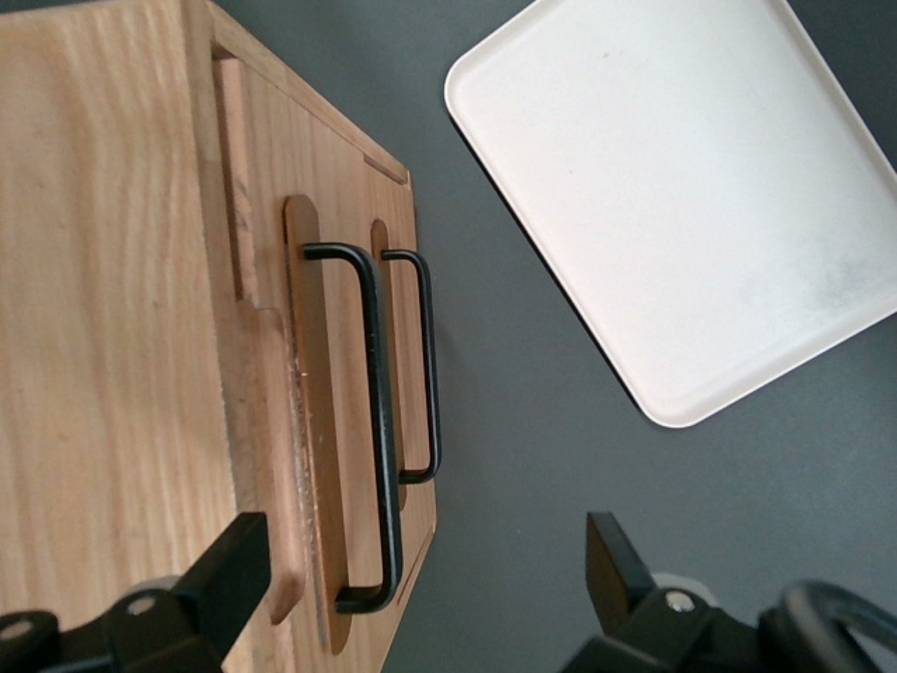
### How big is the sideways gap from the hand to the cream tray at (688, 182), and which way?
Just about 0.207 m right.

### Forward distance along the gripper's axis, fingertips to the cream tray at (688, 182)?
About 0.325 m.

